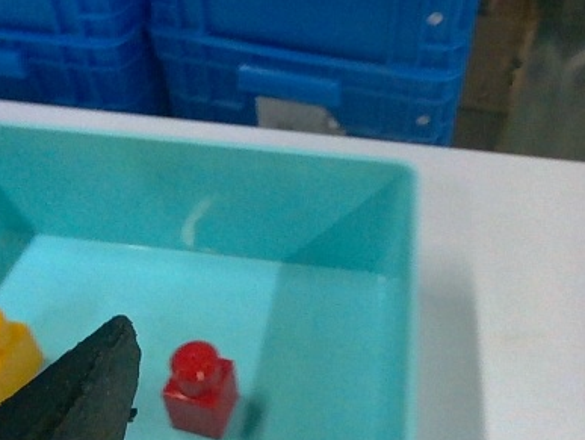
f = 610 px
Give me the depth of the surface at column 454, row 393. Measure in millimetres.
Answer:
373 millimetres
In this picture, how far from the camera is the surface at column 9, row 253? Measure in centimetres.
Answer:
45.2 centimetres
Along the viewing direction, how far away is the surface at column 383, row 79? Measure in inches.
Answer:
22.4 inches
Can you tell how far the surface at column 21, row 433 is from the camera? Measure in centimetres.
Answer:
7.4 centimetres
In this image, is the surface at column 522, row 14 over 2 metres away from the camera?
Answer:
Nope
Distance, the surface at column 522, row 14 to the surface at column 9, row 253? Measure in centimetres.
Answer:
81.1 centimetres
